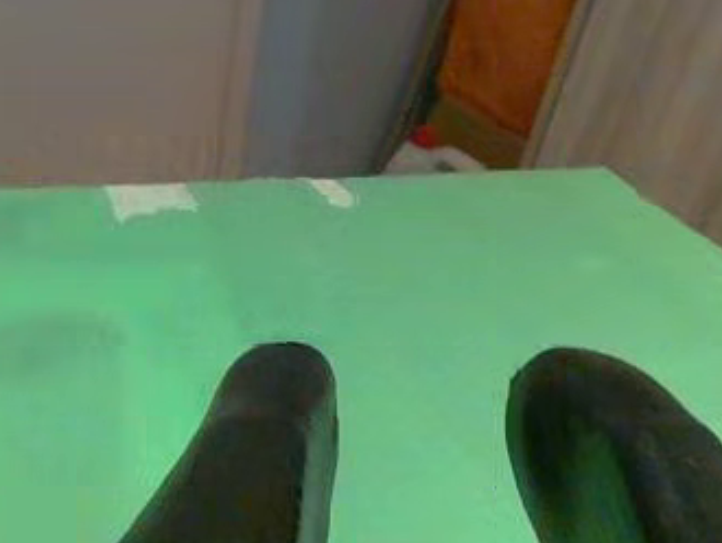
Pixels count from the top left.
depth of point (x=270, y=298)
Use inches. approximately 15.9 in
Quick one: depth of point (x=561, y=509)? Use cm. approximately 8.7 cm
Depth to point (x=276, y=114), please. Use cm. approximately 108.9 cm
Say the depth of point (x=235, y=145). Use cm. approximately 107.0 cm
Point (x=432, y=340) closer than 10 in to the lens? no
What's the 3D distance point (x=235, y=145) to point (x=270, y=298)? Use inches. approximately 27.3 in
